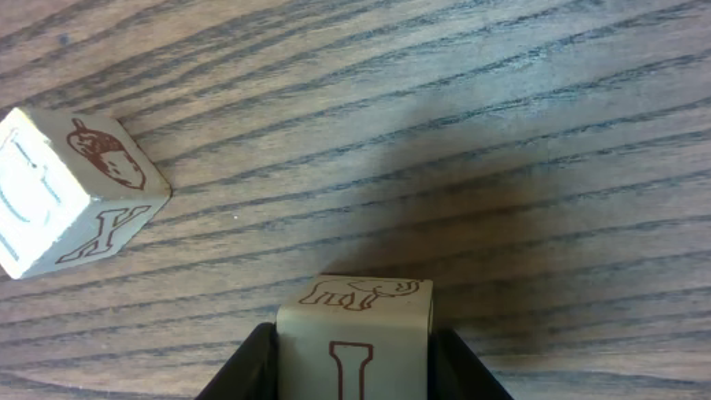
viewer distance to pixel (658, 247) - 3.9 inches
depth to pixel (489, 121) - 4.2 inches
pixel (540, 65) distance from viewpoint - 4.1 inches
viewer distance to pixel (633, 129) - 3.9 inches
